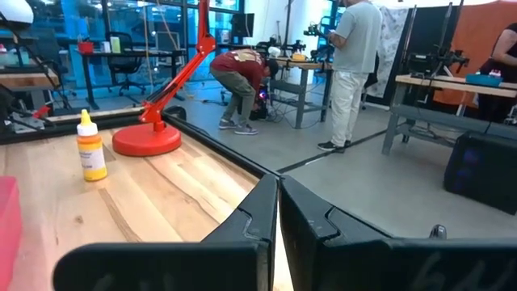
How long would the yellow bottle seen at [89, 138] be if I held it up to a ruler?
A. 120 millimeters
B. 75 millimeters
A. 120 millimeters
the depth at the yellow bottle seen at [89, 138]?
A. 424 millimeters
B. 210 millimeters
A. 424 millimeters
